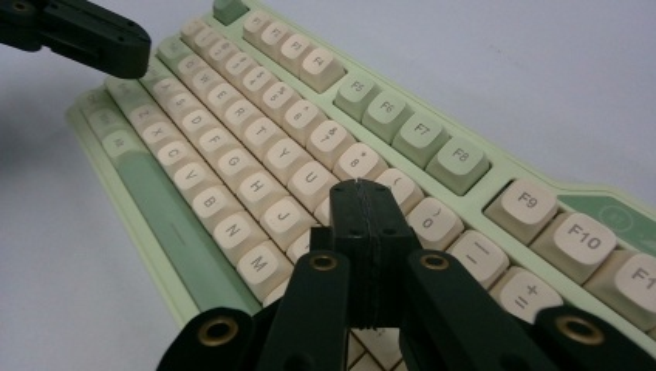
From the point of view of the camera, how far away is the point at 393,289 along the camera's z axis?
0.078 metres

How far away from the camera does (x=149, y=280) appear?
0.161m

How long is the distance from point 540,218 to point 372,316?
0.234 feet

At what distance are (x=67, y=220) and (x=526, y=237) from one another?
0.227 meters

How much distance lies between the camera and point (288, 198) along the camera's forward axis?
14.0 cm

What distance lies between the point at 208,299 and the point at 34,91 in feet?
0.824

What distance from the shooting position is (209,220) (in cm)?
14.0

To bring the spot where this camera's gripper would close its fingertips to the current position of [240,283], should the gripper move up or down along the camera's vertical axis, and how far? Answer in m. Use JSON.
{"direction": "down", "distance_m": 0.029}

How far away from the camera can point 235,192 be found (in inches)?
5.86

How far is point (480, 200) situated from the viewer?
0.418ft

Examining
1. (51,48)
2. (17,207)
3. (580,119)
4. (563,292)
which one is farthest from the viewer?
(17,207)

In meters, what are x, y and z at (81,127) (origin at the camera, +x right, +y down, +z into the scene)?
(-0.143, -0.034, 0.195)

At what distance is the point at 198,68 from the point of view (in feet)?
0.633

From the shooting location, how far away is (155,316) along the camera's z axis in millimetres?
152

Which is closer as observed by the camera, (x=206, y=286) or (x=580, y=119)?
(x=206, y=286)

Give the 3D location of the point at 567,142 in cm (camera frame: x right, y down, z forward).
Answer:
(12.1, -2.2, 16.7)

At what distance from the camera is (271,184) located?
0.144 meters

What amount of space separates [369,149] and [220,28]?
145mm

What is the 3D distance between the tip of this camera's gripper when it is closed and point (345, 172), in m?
0.029

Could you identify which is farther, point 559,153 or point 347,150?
point 559,153

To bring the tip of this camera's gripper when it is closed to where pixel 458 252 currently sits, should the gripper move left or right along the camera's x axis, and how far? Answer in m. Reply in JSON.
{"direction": "right", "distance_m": 0.035}

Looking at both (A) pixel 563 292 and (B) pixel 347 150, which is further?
(B) pixel 347 150

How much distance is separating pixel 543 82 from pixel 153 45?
277 millimetres

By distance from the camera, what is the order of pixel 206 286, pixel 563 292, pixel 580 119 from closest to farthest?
pixel 563 292, pixel 206 286, pixel 580 119

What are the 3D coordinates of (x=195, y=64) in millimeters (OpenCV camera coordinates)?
(-76, -72, 195)

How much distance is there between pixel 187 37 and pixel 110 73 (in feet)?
0.216

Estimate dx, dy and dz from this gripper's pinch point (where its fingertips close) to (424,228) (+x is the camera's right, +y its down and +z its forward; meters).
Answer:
(0.026, 0.007, 0.007)
